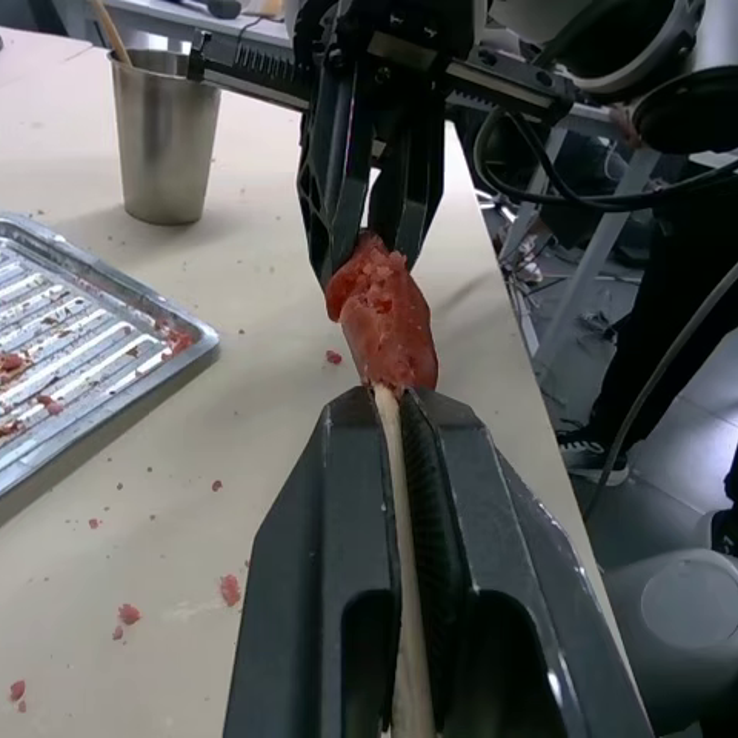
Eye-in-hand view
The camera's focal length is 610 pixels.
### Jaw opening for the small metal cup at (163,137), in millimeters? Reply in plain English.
A gripper closing on the small metal cup at (163,137) needs an opening of about 55 mm.

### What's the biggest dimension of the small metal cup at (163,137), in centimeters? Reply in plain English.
The span of the small metal cup at (163,137) along its longest direction is 10.0 cm.

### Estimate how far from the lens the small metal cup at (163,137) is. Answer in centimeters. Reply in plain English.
The distance from the camera to the small metal cup at (163,137) is 34.2 cm.

